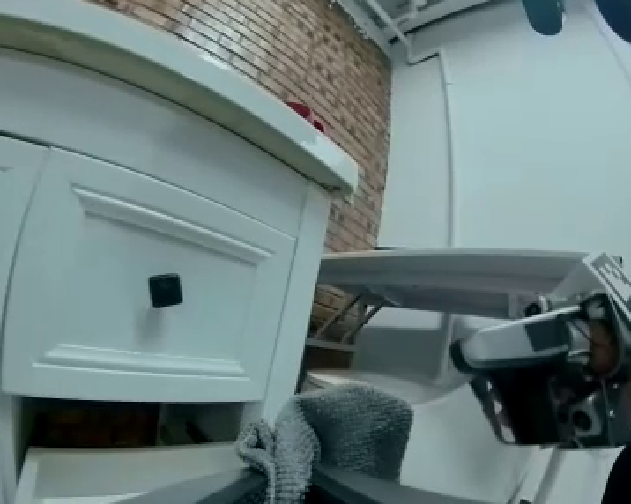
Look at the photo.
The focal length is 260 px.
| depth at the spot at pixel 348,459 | 93 mm |
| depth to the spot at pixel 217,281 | 279 mm |
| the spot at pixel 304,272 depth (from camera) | 367 mm |
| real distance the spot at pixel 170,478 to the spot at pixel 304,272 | 328 mm |
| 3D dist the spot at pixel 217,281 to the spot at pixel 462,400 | 523 mm |
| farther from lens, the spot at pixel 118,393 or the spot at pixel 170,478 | the spot at pixel 170,478 |
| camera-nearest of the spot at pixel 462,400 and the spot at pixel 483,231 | the spot at pixel 462,400 |
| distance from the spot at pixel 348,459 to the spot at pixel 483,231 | 1202 mm |
